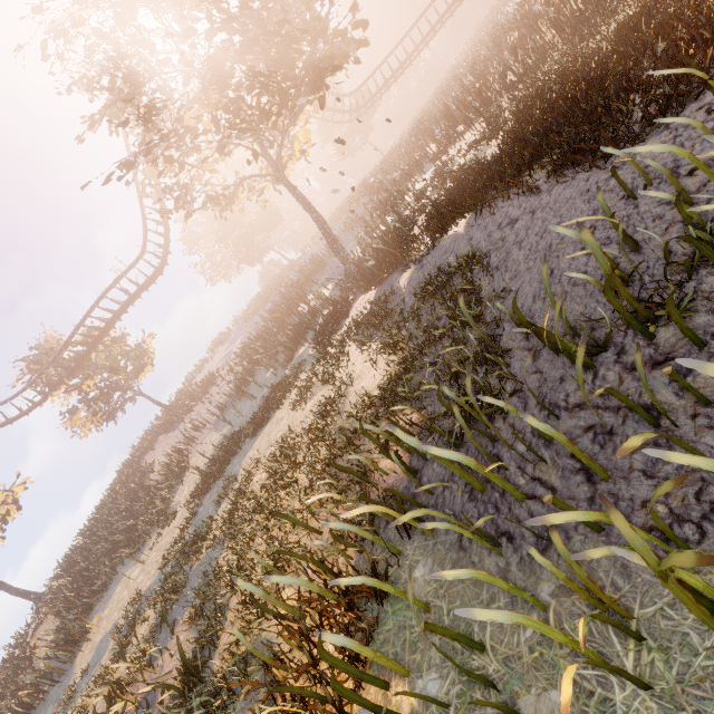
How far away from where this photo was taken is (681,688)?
1.74 metres

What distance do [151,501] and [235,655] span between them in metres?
16.8

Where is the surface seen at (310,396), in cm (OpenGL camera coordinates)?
(-139, -119, -1074)

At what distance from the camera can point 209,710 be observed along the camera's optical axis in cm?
491

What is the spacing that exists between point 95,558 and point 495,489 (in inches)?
1020

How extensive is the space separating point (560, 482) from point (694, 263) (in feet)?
7.00

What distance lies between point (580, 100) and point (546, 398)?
23.2ft

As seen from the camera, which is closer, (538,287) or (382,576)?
(382,576)

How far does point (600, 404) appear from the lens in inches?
120

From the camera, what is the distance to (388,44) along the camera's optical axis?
73.0 meters

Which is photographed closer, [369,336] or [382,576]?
[382,576]

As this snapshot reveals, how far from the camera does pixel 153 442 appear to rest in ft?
105

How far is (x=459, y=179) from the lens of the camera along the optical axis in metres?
12.4

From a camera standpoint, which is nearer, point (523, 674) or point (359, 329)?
point (523, 674)

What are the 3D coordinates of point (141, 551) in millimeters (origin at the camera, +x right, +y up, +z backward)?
(-10223, -9219, -16906)

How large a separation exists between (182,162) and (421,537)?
14.9 m

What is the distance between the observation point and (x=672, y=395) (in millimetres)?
2605

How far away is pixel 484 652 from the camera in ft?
8.50

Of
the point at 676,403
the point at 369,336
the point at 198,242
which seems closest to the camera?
the point at 676,403

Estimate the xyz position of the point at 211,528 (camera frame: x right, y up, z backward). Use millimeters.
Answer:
(-4199, -4939, -10297)

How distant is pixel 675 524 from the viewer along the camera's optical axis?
2.14 meters

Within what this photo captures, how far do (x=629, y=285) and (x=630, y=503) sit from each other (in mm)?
2259

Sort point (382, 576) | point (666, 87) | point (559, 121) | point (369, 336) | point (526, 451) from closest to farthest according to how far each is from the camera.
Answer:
point (526, 451), point (382, 576), point (666, 87), point (559, 121), point (369, 336)
